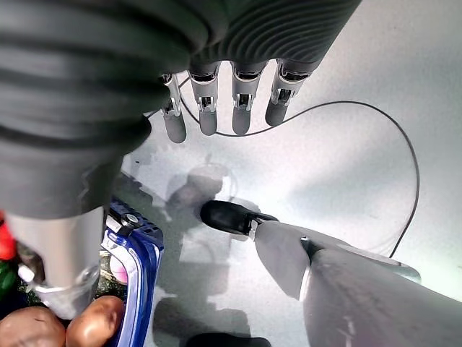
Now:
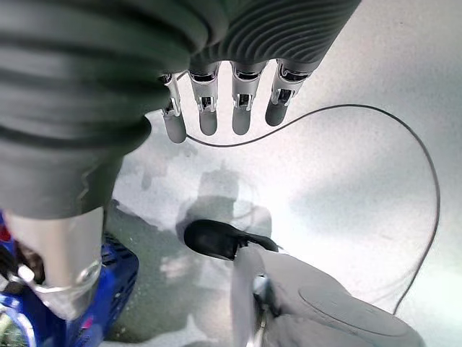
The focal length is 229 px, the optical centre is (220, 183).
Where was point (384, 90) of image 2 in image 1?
[377, 89]
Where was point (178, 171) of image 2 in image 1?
[195, 157]
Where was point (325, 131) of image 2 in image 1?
[324, 124]
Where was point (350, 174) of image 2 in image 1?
[344, 162]
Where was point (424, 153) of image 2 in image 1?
[408, 145]
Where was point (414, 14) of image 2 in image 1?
[407, 20]
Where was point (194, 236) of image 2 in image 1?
[209, 213]
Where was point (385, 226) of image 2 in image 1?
[371, 207]
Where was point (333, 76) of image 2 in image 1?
[333, 75]
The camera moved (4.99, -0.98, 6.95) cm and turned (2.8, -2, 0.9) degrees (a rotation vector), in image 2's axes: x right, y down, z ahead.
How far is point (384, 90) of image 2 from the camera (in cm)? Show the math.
Same point in image 1: (377, 89)
Lens distortion: small
Without the rotation = (377, 89) rotated by (-2.8, 2, -0.9) degrees = (384, 97)
Shift in y = 97 - 90 = 7 px, too small to triangulate
Depth ≈ 54.2 cm
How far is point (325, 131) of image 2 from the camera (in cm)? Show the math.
Same point in image 1: (324, 124)
Lens distortion: small
Without the rotation = (324, 124) rotated by (-2.8, 2, -0.9) degrees = (332, 133)
Shift in x = 332 - 325 = 7 px, too small to triangulate
Depth ≈ 53.2 cm
